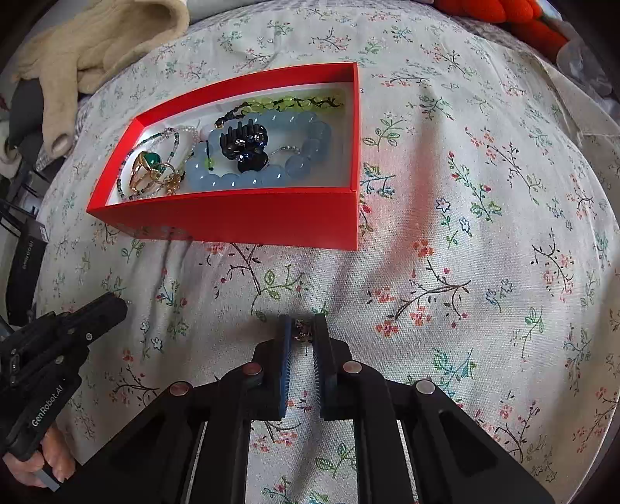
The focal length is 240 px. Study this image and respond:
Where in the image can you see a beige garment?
[96,42]

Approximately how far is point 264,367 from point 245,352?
46 mm

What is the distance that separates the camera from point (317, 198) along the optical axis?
79mm

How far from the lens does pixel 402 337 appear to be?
107 millimetres

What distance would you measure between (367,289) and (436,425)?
7.9cm

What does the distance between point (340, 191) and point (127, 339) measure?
18.3 centimetres

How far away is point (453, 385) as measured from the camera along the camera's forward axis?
95 mm

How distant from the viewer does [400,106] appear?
153 millimetres

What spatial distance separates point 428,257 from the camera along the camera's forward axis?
11.5cm

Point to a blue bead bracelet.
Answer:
(247,179)

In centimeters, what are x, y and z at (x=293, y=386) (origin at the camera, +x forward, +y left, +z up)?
(11.1, 0.5, -6.4)

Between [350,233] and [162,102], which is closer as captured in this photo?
[350,233]

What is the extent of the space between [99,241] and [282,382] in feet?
0.744

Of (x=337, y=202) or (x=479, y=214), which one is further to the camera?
(x=479, y=214)

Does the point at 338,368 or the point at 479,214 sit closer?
the point at 338,368

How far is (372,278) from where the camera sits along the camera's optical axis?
120 millimetres

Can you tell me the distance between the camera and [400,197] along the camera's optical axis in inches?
5.22

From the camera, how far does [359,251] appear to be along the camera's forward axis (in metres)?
0.126

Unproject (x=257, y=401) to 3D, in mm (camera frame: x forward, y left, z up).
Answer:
(64, 14, -43)
